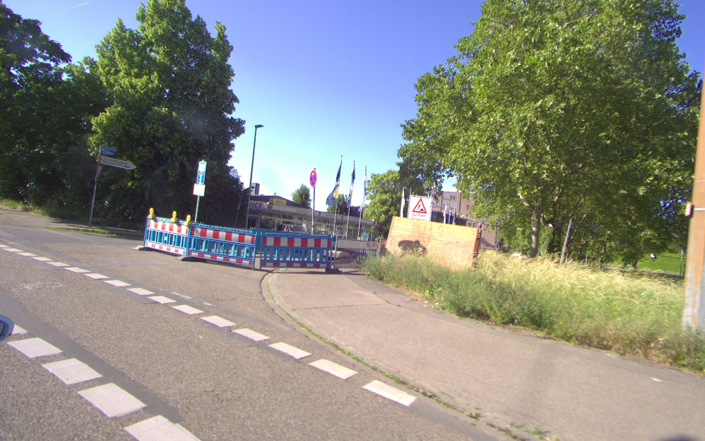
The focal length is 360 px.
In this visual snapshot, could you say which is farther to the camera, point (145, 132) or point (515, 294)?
point (145, 132)

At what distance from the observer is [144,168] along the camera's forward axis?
1958 cm

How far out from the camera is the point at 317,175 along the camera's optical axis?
39.3ft

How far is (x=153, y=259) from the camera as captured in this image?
1015 cm

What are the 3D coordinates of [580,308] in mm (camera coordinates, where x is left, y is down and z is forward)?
(-3921, 1308, 6272)

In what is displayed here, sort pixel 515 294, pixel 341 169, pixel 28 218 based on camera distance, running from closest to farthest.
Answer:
pixel 515 294 → pixel 28 218 → pixel 341 169

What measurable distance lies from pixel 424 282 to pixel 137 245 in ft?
34.6

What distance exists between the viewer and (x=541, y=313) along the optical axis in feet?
21.3

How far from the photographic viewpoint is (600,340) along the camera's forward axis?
5845mm

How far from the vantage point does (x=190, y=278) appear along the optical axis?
26.3 ft

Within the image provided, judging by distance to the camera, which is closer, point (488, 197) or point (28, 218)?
point (28, 218)

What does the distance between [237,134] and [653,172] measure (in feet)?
68.7

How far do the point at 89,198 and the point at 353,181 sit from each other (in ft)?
65.2

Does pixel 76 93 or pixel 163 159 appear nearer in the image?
pixel 163 159

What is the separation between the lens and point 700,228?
18.5 feet

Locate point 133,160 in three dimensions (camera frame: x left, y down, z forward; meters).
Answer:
(11.43, -3.47, 18.76)

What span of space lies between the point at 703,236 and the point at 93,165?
23.4 metres

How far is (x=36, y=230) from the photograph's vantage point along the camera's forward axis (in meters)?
13.7

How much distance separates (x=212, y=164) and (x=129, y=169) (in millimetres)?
3891

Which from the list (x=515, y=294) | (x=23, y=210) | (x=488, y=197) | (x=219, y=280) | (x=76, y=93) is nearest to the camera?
(x=515, y=294)

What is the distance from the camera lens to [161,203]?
19.4 meters

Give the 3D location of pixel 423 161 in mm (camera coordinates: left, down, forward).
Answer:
(-4104, -3916, 21444)

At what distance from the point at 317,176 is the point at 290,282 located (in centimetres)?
419
